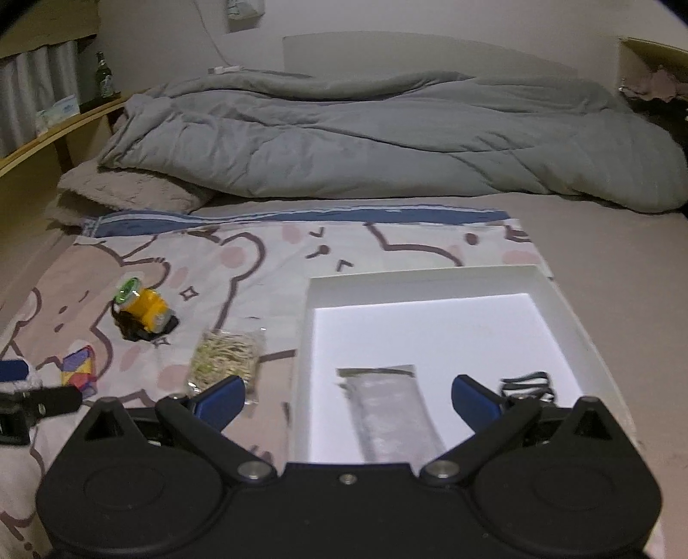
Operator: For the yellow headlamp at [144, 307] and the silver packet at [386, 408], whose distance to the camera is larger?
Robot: The yellow headlamp
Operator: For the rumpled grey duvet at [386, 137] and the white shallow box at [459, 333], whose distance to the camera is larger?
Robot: The rumpled grey duvet
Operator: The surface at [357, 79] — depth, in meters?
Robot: Around 0.809m
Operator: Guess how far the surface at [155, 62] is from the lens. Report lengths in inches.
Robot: Around 33.1in
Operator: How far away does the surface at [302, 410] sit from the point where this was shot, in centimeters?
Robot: Around 28.1cm
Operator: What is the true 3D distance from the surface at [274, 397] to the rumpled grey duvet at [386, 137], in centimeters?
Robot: Around 59.8cm
